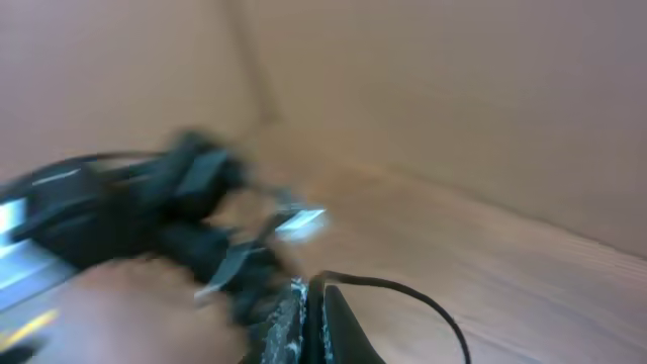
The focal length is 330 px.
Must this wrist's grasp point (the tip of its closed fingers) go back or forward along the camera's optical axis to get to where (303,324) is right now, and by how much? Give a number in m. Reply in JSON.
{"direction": "back", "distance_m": 0.024}

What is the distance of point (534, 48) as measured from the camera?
1.496ft

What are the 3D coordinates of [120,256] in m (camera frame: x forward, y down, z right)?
(0.269, 0.063, -0.165)

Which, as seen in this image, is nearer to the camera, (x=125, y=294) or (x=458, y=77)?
(x=458, y=77)

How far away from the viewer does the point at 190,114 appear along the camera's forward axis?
1.02 m

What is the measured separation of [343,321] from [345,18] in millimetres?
624

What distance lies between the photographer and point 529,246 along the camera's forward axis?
62.9 centimetres

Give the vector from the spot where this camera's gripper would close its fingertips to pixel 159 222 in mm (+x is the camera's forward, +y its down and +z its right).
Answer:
(181, 1, -136)

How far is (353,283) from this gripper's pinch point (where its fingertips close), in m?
0.59

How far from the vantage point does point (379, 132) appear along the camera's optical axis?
0.75 m

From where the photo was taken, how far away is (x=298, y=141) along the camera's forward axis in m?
0.97

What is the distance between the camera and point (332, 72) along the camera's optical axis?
709 millimetres

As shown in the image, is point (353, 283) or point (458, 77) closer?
point (458, 77)

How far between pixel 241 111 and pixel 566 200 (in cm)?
87.6

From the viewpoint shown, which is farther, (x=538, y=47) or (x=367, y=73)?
(x=367, y=73)

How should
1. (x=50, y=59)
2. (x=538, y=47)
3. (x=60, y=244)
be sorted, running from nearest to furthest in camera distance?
(x=60, y=244)
(x=538, y=47)
(x=50, y=59)

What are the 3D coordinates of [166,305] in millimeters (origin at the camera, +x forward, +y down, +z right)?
(722, 278, -342)

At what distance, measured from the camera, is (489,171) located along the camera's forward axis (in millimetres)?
639

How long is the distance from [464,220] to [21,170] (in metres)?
0.99

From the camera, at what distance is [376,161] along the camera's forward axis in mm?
820

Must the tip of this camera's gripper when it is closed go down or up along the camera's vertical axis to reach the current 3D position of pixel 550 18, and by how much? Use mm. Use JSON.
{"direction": "up", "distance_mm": 245}

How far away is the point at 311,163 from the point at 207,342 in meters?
0.52

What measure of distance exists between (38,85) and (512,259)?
104.7 centimetres

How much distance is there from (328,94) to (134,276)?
0.65 meters

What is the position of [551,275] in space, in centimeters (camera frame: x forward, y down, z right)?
(58.3, 17.1, 41.4)

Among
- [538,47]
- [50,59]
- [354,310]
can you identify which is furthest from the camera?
[50,59]

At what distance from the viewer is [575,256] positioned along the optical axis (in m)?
0.60
